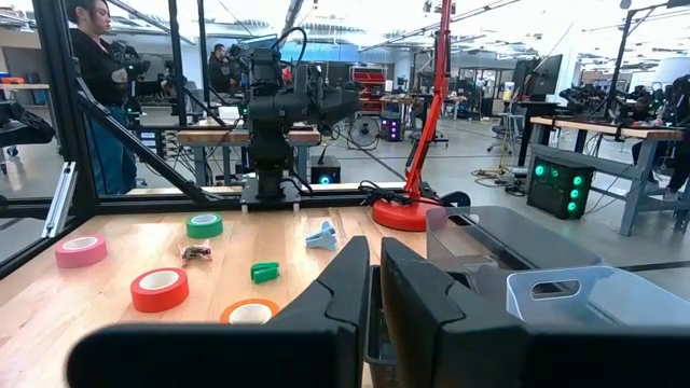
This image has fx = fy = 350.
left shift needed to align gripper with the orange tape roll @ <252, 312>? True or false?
True
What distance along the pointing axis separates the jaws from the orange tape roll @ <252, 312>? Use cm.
21.4
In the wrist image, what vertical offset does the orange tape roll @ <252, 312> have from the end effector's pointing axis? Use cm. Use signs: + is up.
-19.9
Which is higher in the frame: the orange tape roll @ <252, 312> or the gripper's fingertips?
The gripper's fingertips
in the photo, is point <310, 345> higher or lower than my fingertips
Lower
